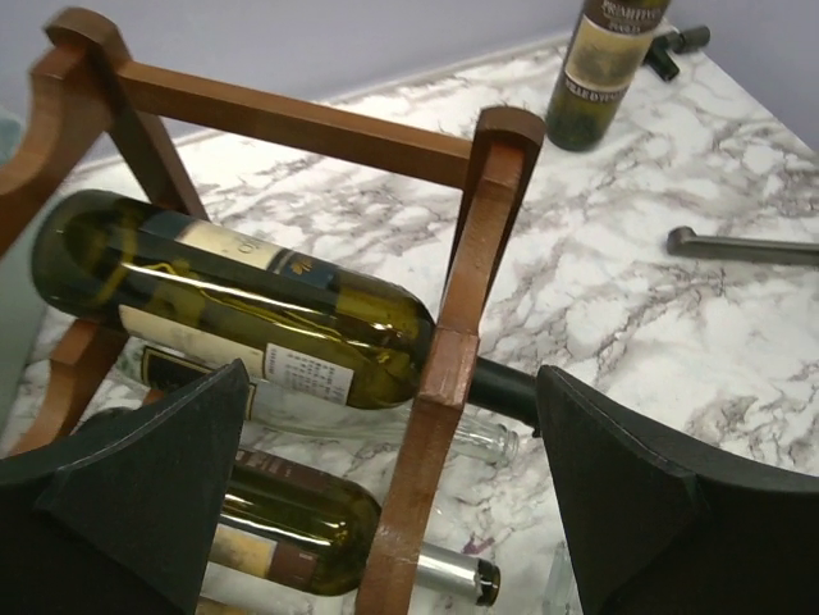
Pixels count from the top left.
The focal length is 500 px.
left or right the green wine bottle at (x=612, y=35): right
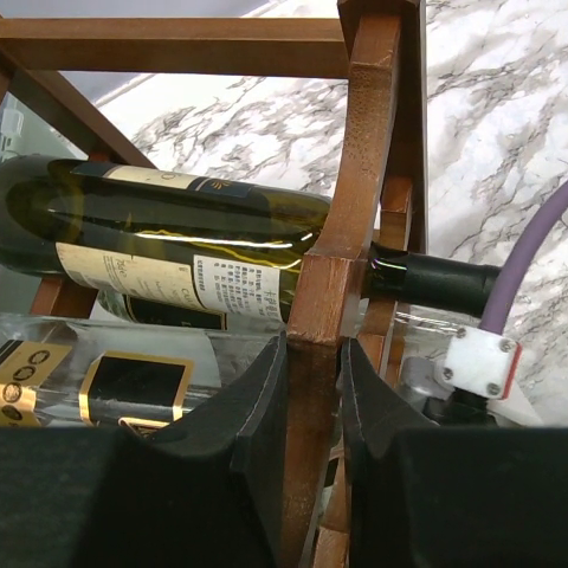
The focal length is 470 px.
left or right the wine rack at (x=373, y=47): right
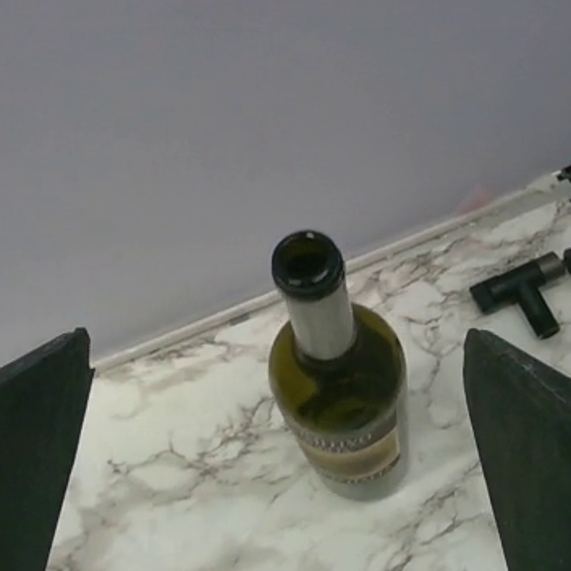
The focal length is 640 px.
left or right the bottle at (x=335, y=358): right
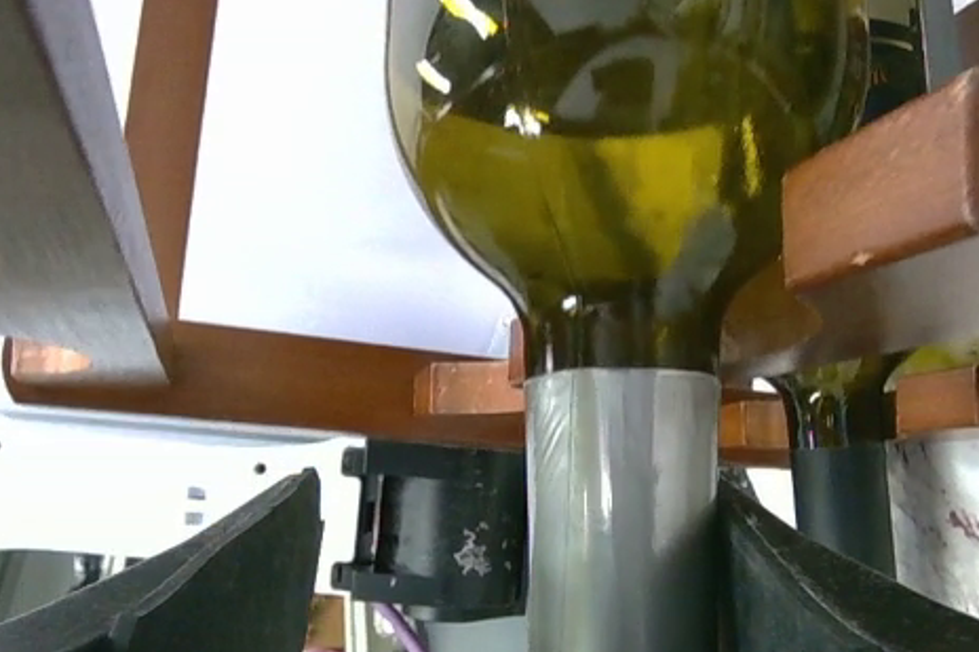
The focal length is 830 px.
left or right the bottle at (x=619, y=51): right
